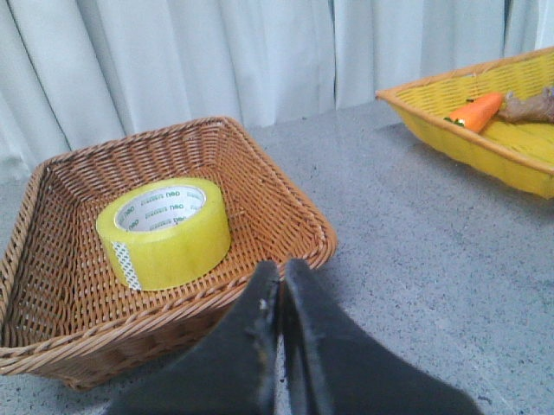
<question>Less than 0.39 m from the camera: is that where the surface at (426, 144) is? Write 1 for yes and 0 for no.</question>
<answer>0</answer>
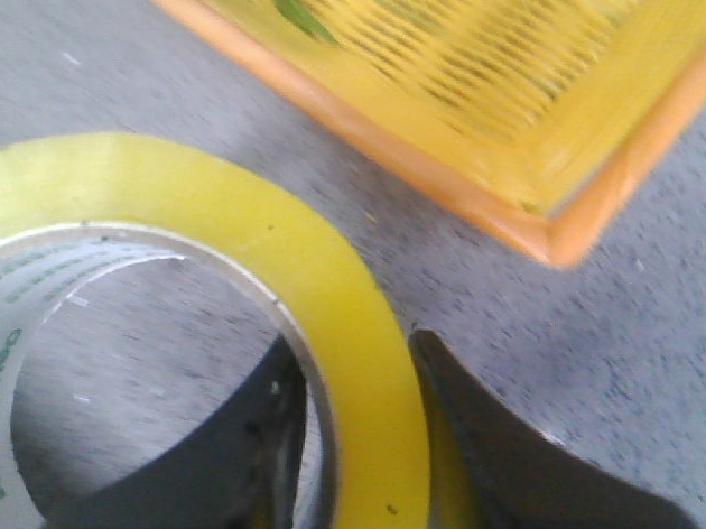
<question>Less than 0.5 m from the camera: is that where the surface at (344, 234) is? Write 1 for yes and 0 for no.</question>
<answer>1</answer>
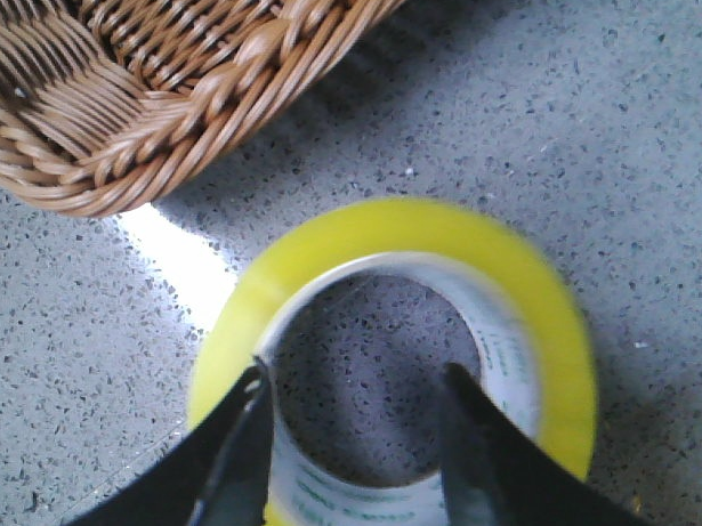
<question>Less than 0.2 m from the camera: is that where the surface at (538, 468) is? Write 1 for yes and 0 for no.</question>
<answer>1</answer>
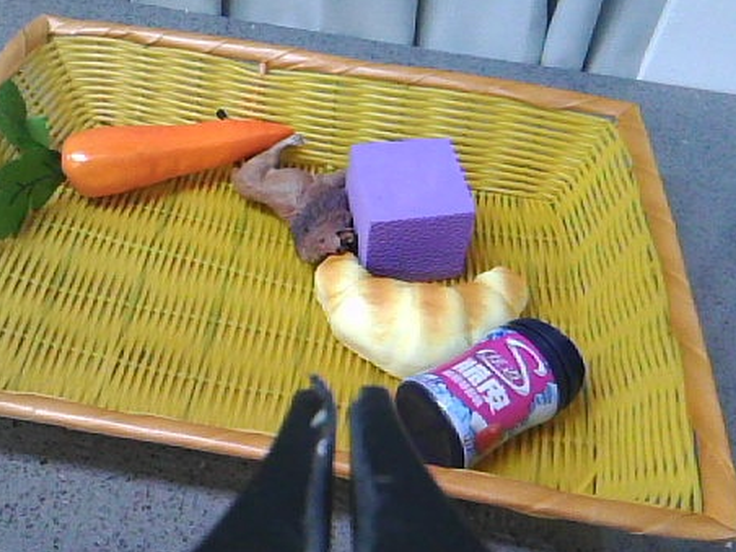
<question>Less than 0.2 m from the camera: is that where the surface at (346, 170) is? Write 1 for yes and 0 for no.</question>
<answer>0</answer>
